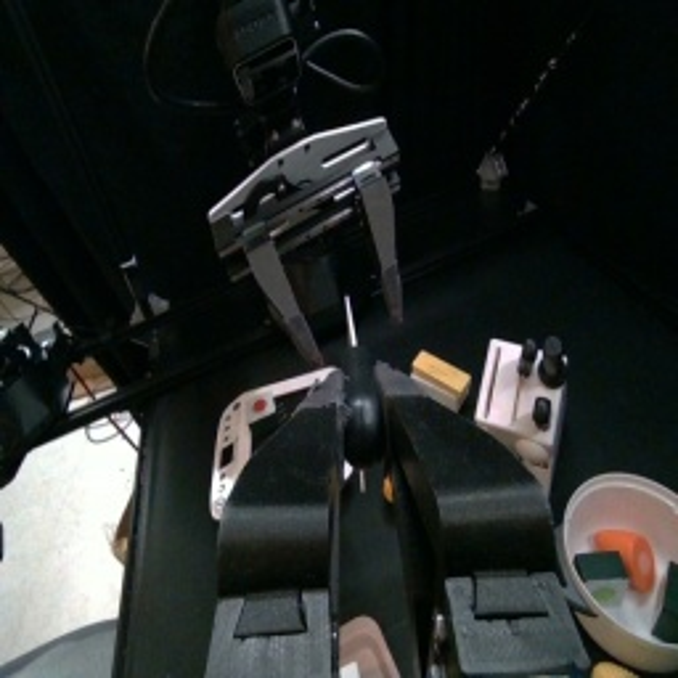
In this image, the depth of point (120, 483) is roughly 70.9 inches.
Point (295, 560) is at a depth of 2.8 inches.
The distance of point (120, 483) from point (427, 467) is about 79.3 inches.
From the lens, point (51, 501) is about 72.0 inches away.
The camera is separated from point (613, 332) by 22.4 inches.
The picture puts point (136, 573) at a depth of 19.9 inches.
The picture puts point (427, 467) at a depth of 3.3 inches.
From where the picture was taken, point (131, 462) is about 73.0 inches away.
